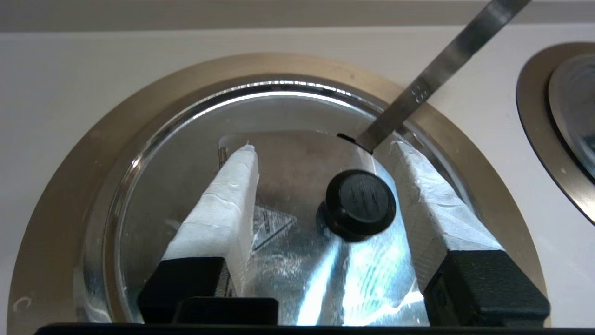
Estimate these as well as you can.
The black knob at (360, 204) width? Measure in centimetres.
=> Around 4.4cm across.
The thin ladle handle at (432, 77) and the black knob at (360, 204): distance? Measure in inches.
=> 3.6in
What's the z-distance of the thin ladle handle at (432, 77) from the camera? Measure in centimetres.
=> Its depth is about 18.6cm.
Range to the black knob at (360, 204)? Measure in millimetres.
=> Estimated at 177mm.
